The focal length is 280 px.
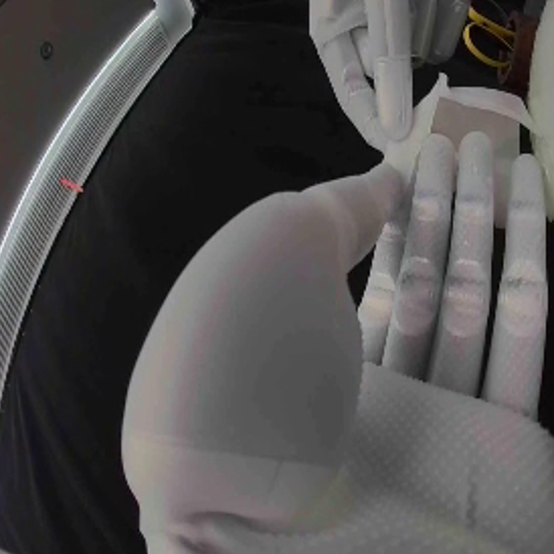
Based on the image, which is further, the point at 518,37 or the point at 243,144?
the point at 243,144

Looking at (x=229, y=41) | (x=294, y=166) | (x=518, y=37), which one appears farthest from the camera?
(x=229, y=41)

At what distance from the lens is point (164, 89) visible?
1.162m

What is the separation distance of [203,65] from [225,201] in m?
0.683

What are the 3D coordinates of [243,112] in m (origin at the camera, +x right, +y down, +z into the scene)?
(-0.132, -0.470, 0.921)

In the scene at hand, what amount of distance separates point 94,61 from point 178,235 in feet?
2.983

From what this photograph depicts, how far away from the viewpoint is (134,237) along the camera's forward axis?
931mm

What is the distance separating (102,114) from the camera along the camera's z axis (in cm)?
112.7

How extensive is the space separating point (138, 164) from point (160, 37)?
0.667 meters

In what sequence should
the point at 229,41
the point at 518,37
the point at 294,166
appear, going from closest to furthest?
the point at 518,37 → the point at 294,166 → the point at 229,41

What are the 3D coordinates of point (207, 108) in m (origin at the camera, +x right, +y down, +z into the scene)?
(-0.292, -0.526, 1.001)

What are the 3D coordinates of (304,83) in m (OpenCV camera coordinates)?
(0.083, -0.539, 0.863)

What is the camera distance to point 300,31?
0.964m

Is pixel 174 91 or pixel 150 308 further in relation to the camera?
pixel 174 91

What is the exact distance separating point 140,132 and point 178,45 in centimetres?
51.8

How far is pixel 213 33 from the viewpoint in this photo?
118.7cm

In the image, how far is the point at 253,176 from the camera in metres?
0.819

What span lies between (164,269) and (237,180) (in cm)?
31.9

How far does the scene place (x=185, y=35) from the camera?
1.286 m

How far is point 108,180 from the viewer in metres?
1.094

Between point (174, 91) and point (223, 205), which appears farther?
point (174, 91)

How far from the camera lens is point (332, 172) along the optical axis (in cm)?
72.9

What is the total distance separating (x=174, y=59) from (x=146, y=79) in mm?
173
